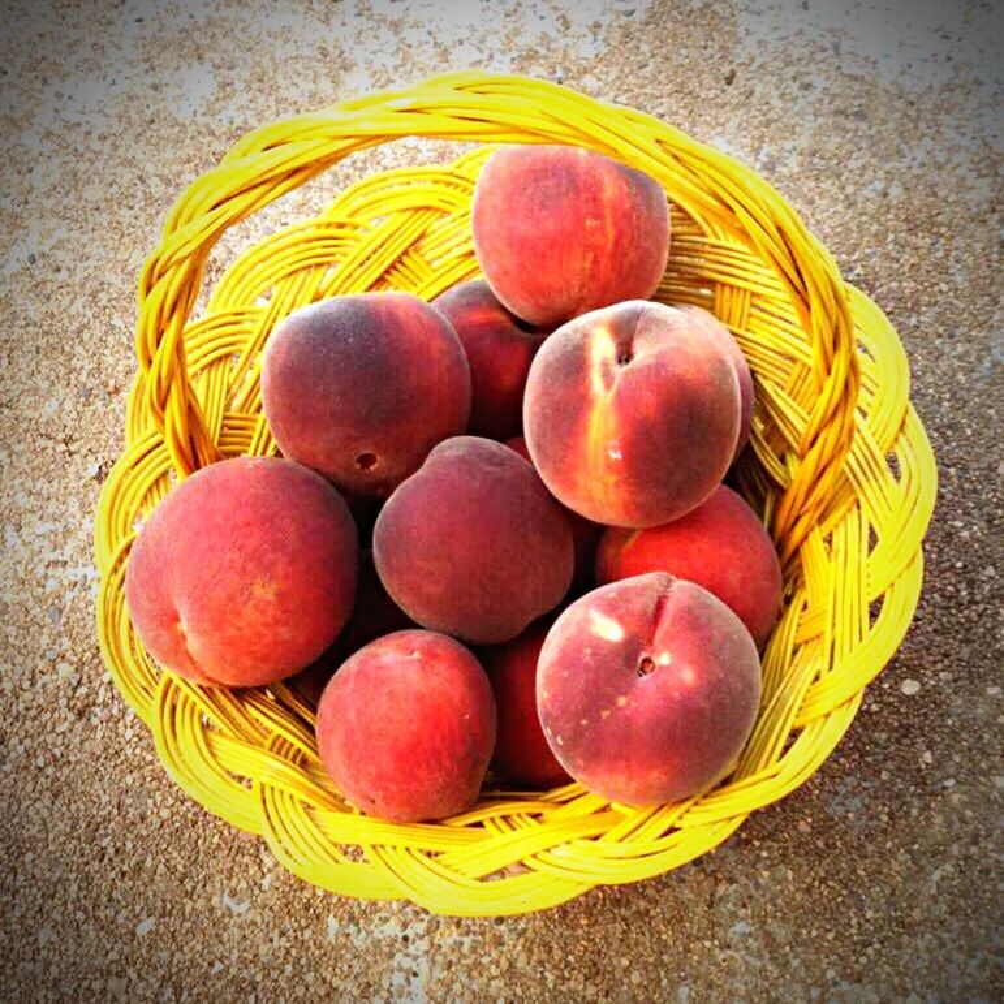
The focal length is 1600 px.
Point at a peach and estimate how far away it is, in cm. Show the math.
Location: (242, 572)
Endpoints: (154, 655), (334, 488)
Span in pixels = sqrt((334 - 154)^2 + (655 - 488)^2) = 246 px
Actual span: about 7.6 cm
Distance = focal length * actual span / span in pixels = 1600 * 7.6 / 246 = 49.4 cm
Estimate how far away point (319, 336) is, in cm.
50.4
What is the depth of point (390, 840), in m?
0.483
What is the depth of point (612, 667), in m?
0.456
